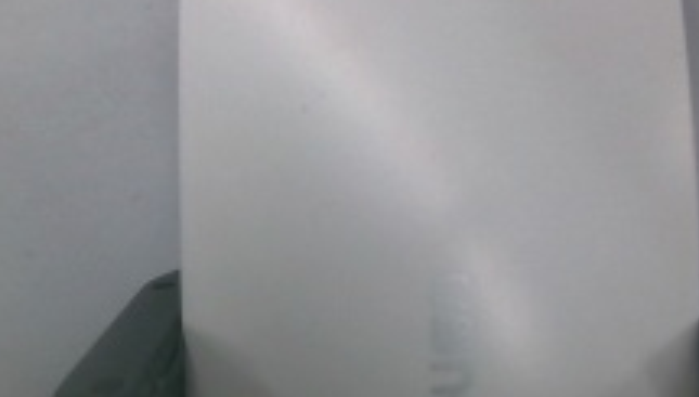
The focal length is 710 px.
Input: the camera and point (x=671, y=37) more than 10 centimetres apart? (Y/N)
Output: N
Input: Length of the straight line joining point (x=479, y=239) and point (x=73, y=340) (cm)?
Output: around 7.4 centimetres
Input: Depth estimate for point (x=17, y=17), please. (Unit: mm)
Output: around 125 millimetres
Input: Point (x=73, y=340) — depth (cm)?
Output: around 11.6 centimetres
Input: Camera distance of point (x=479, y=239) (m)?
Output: around 0.077 metres
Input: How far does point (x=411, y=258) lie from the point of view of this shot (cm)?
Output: around 7.6 centimetres
